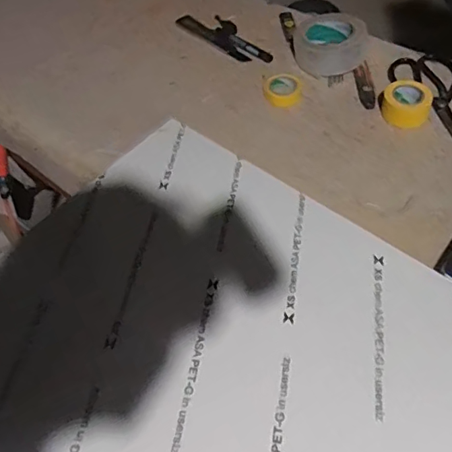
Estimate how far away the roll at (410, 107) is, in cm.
72.8
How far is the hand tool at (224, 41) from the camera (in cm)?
89.1
